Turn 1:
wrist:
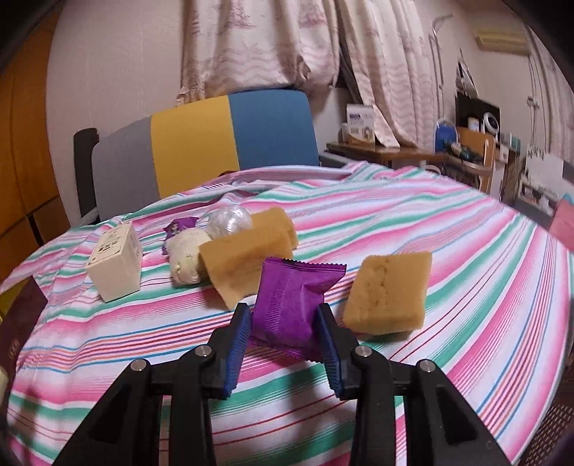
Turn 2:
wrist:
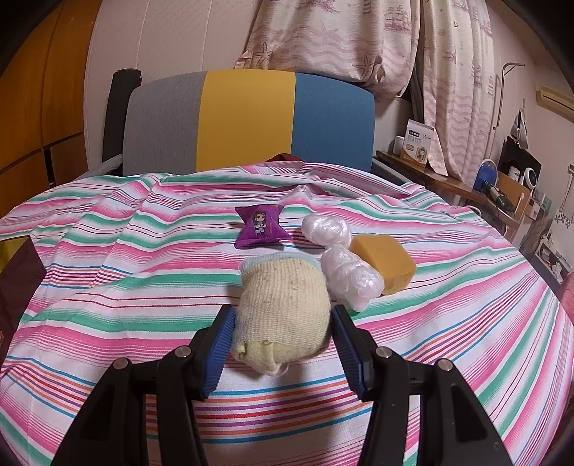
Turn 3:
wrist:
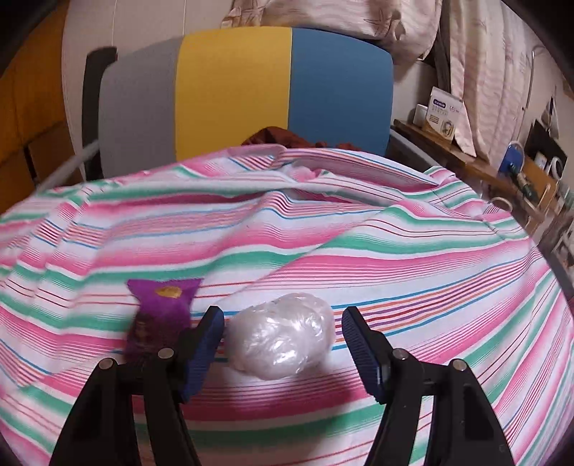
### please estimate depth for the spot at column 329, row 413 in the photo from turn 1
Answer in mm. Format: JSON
{"value_mm": 99}

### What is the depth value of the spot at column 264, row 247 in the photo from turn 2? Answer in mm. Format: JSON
{"value_mm": 231}

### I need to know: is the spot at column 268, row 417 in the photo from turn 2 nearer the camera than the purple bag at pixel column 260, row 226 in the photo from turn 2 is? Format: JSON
{"value": true}

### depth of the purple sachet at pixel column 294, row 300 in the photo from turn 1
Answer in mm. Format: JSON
{"value_mm": 118}

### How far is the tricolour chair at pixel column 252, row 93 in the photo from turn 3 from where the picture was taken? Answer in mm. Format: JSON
{"value_mm": 552}

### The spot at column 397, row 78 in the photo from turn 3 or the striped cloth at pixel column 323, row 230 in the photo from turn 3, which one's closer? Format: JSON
{"value": "striped cloth at pixel column 323, row 230 in the photo from turn 3"}

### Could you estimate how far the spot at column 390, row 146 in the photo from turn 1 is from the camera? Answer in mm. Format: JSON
{"value_mm": 1010}

